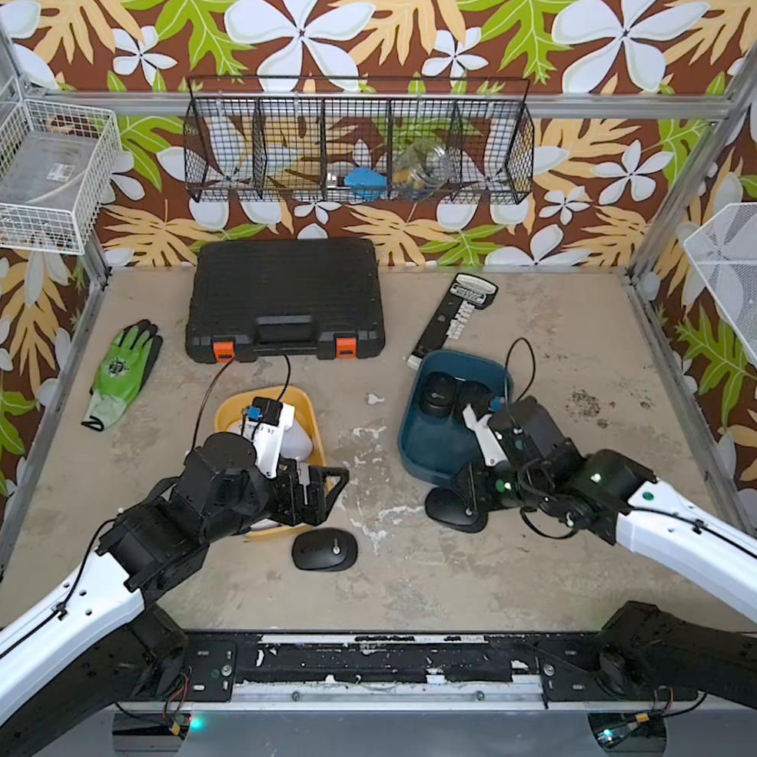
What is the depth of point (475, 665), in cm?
76.5
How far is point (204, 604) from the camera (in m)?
0.815
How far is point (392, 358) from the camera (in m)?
1.077
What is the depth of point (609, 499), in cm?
54.8
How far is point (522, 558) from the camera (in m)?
0.858
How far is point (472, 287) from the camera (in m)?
1.183
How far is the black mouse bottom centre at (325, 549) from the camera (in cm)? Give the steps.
Endpoints: (292, 549), (358, 549)
Physical size ≈ 9.8 cm
Apparent size = 358 − 292 = 66 px
Focal length ≈ 560 px
Depth = focal length × physical size / apparent size = 560 × 9.8 / 66 = 83.2 cm
